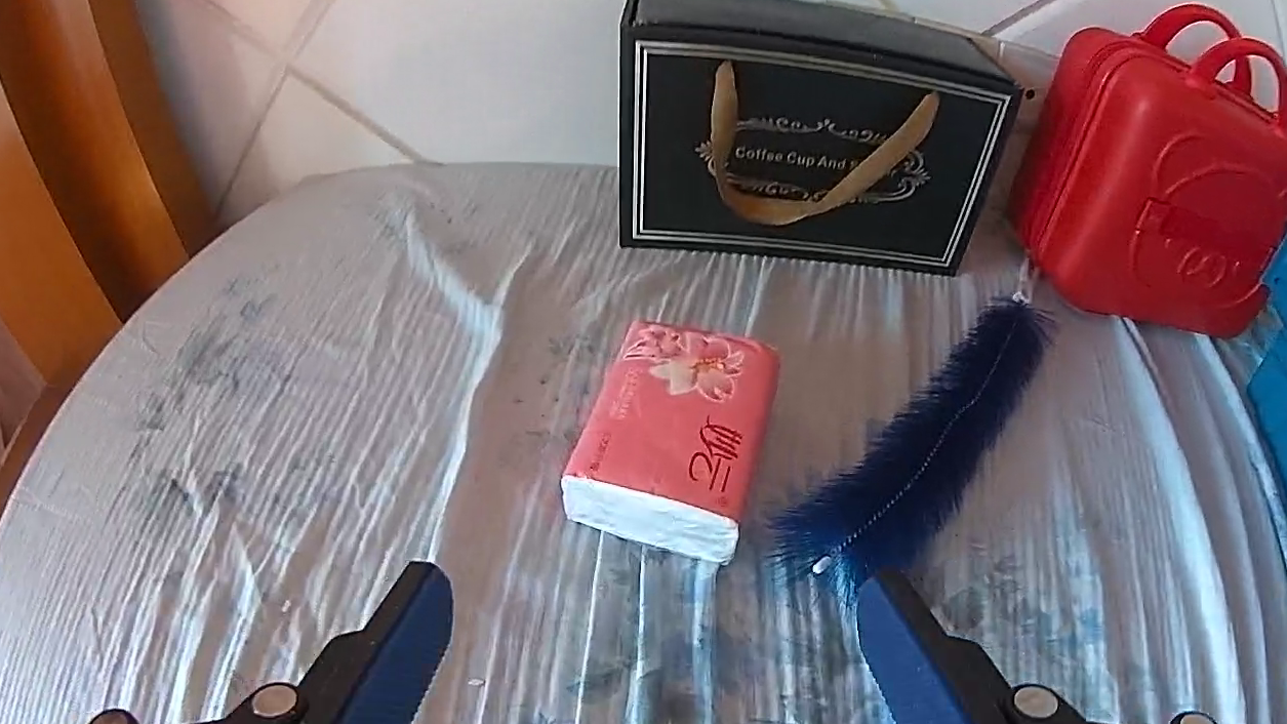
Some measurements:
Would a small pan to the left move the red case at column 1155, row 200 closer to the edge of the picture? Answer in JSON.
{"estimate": "yes"}

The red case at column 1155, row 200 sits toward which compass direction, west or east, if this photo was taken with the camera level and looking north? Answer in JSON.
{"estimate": "east"}

